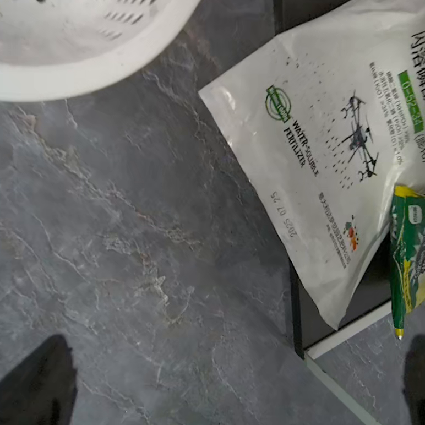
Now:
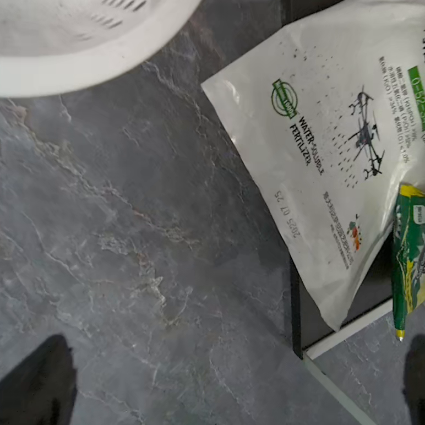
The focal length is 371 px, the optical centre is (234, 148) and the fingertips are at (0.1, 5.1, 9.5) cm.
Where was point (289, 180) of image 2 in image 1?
[284, 182]
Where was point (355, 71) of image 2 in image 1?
[346, 77]
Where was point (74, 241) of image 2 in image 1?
[81, 241]
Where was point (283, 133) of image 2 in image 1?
[277, 136]
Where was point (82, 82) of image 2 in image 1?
[85, 87]
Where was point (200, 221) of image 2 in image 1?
[200, 222]
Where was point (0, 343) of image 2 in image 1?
[11, 339]
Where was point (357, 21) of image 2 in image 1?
[346, 29]
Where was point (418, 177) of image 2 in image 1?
[412, 178]
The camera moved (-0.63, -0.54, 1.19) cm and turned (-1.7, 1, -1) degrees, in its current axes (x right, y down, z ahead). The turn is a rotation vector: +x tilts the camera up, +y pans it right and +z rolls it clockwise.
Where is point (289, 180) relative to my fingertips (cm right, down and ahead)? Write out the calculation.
Match in image 1: (284, 182)
Lens distortion: small
With the camera's turn undone = (284, 182) rotated by (1.7, -1, 1) degrees = (277, 172)
Parallax in x = 277 - 289 = -12 px
Pixels from centre = 277 - 234 = 43 px
Depth = (focal length · move right - pixels from centre · move ahead) / parallax = (371 · (-0.63) - 43 · 1.19) / (-12) = (-233.73 - 51.17) / (-12) = -284.9 / (-12) = 23.7 cm
Right of the camera ≈ 3.5 cm
Down from the camera ≈ 1.9 cm
Offset = (right, down, depth) - fingertips = (3.5, 1.9, 23.7) - (0.1, 5.1, 9.5) = (3.4, -3.2, 14.2) cm
Would closing now pinch that exact spot? no
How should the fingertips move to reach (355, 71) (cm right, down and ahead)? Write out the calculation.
Match in image 1: (346, 77)
Lens distortion: small
With the camera's turn undone = (346, 77) rotated by (1.7, -1, 1) degrees = (341, 68)
Parallax in x = 341 - 355 = -14 px
Pixels from centre = 341 - 234 = 107 px
Depth = (focal length · move right - pixels from centre · move ahead) / parallax = (371 · (-0.63) - 107 · 1.19) / (-14) = (-233.73 - 127.33) / (-14) = -361.06 / (-14) = 25.8 cm
Right of the camera ≈ 8.4 cm
Down from the camera ≈ -5.0 cm
Offset = (right, down, depth) - fingertips = (8.4, -5.0, 25.8) - (0.1, 5.1, 9.5) = (8.3, -10.1, 16.3) cm
Would closing now pinch that exact spot? no
